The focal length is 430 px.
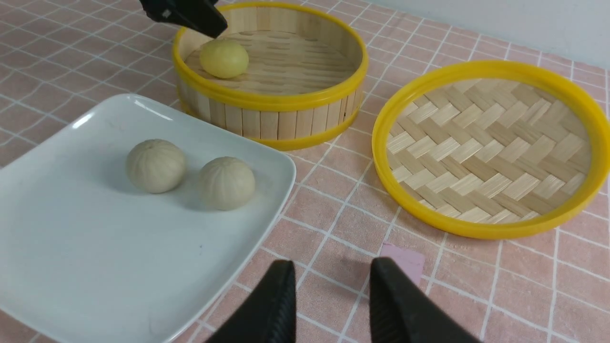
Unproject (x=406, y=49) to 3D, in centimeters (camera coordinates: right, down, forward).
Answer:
(13.8, -19.3, 64.5)

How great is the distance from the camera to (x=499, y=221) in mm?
391

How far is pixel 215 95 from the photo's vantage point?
0.43m

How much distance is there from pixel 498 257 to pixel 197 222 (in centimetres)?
27.0

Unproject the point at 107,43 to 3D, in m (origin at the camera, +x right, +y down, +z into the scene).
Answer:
(-0.280, -0.186, 0.591)

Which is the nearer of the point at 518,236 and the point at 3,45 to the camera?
the point at 518,236

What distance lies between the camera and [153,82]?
53.6 centimetres

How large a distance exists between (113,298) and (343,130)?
0.29m

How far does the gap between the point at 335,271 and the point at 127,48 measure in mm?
431

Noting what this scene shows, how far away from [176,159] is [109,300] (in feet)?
0.43

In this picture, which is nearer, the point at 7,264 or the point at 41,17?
the point at 7,264

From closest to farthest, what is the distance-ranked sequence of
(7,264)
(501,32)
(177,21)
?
(7,264)
(177,21)
(501,32)

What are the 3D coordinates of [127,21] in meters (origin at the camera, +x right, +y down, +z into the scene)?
(-0.273, -0.231, 0.637)

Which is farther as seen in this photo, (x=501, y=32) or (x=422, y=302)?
(x=501, y=32)

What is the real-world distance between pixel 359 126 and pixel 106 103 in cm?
27.9

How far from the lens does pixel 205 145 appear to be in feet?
1.48

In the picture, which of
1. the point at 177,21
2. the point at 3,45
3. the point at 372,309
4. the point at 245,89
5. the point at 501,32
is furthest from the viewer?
the point at 501,32

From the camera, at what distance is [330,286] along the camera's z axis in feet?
1.16

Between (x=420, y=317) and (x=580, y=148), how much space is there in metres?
0.41

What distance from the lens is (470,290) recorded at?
360 mm

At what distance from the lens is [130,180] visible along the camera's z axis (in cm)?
39.7

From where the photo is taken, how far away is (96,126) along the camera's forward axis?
17.83 inches

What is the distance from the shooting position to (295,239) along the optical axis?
384 millimetres
